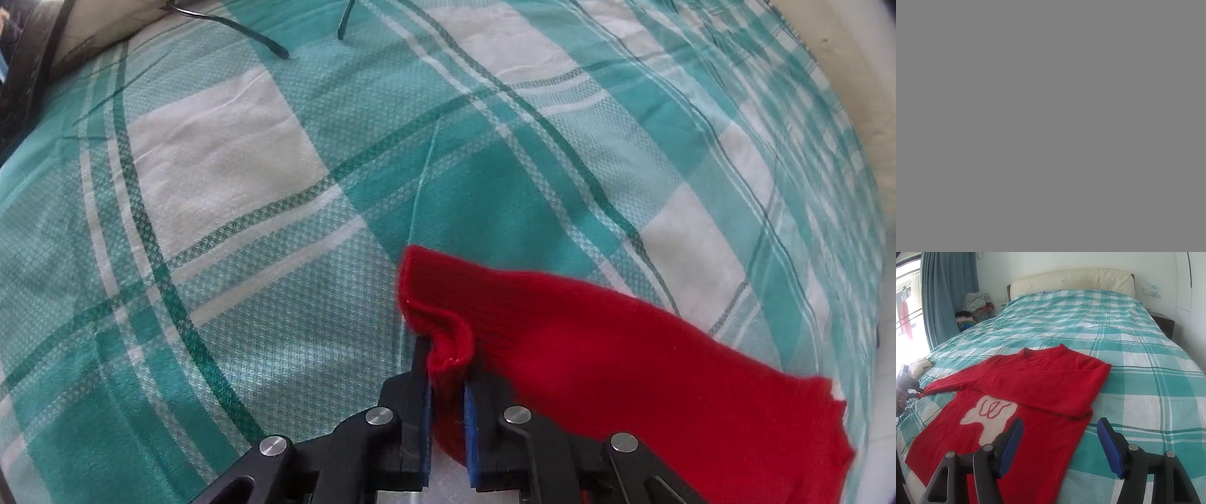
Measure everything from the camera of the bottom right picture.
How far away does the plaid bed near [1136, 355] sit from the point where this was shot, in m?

0.337

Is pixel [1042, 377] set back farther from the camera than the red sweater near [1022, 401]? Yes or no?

Yes.

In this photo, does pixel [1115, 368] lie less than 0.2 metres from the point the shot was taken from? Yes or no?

No.

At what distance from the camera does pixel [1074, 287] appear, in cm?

132.3

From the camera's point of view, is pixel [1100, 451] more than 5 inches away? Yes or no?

Yes.

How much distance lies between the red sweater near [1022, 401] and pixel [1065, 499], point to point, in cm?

19.6

